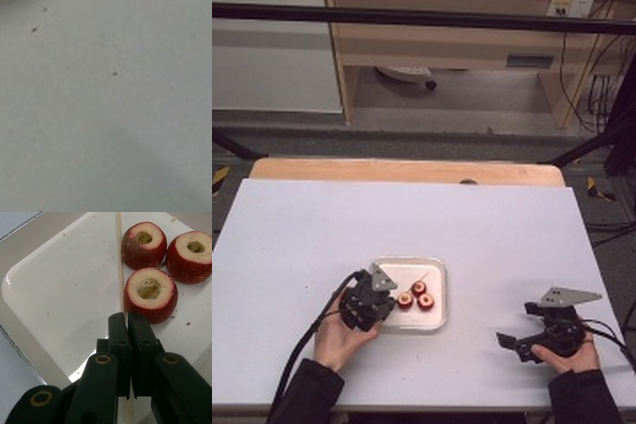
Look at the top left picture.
The camera's distance to the spot at pixel (x=208, y=29) comes out to 15.0 centimetres.
In terms of distance to the camera, between the spot at pixel (x=195, y=142) and the spot at pixel (x=12, y=129) the larger belongs to the spot at pixel (x=12, y=129).
The spot at pixel (x=78, y=184) has a depth from the camera of 13.4 centimetres.
In the real scene, the spot at pixel (x=131, y=171) and the spot at pixel (x=12, y=129) are separated by 4.2 centimetres, point to point.
